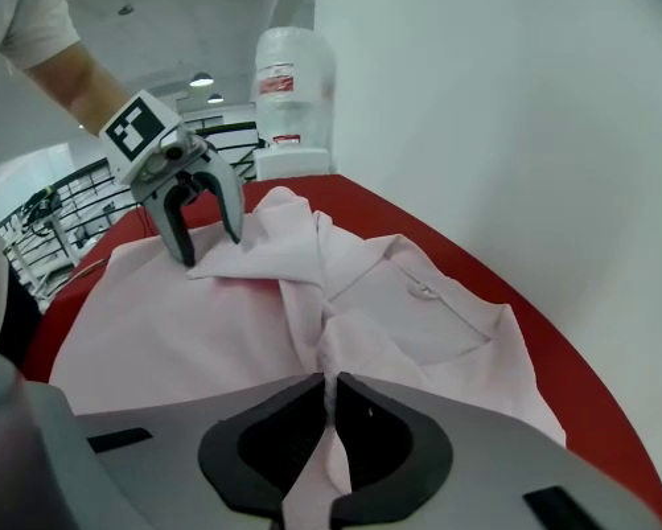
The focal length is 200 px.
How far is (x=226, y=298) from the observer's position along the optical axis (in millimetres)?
197

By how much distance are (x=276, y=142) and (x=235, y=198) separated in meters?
0.623

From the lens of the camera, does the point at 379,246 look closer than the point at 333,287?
No

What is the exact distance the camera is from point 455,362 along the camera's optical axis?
0.501 ft

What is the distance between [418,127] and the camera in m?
0.370

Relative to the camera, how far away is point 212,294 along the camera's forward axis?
0.199m

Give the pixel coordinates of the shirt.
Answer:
(328, 340)

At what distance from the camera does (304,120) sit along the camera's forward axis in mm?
655

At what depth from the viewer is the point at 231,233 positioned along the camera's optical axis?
222 millimetres

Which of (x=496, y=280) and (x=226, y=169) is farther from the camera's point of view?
(x=496, y=280)

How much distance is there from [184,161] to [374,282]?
0.268 m

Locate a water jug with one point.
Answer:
(291,99)

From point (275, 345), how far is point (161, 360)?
0.104m

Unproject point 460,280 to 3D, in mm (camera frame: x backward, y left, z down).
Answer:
(-266, -192, 22)

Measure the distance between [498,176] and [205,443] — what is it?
16.31 inches

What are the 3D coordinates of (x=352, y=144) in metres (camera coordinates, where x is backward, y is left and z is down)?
(-0.623, -0.071, -0.407)

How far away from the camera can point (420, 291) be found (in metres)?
0.237

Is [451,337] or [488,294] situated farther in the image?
[488,294]

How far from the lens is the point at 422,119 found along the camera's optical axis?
35.4cm
